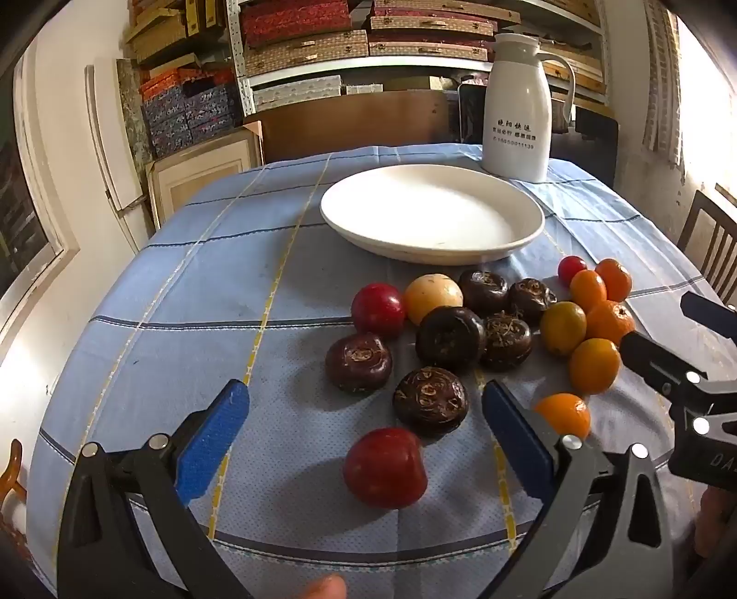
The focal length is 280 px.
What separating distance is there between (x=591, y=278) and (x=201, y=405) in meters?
0.323

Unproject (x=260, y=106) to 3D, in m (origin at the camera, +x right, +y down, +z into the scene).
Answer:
(-0.468, -0.891, 0.988)

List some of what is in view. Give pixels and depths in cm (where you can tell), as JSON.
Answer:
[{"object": "white thermos jug", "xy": [518, 108], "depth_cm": 35.2}, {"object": "pale yellow fruit", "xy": [433, 297], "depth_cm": 18.8}, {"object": "white plate", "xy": [525, 231]}]

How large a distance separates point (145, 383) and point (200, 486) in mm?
179

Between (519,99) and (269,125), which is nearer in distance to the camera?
(519,99)

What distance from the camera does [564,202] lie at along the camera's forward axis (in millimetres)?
366

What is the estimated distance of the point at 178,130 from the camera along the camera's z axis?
1.006 m

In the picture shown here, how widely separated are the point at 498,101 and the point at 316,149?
0.911 metres

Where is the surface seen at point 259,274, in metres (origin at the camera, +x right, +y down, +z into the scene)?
(-0.108, -0.030, 0.276)

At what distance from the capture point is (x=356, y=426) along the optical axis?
154mm

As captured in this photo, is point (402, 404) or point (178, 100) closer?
point (402, 404)

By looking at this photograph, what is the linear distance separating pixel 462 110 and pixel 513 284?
112.9 cm

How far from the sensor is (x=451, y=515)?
108mm

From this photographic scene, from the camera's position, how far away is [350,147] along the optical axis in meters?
1.104

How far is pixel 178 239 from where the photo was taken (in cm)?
37.0

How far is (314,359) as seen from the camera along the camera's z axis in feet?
0.635

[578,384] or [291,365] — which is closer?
[578,384]

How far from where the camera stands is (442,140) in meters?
1.093
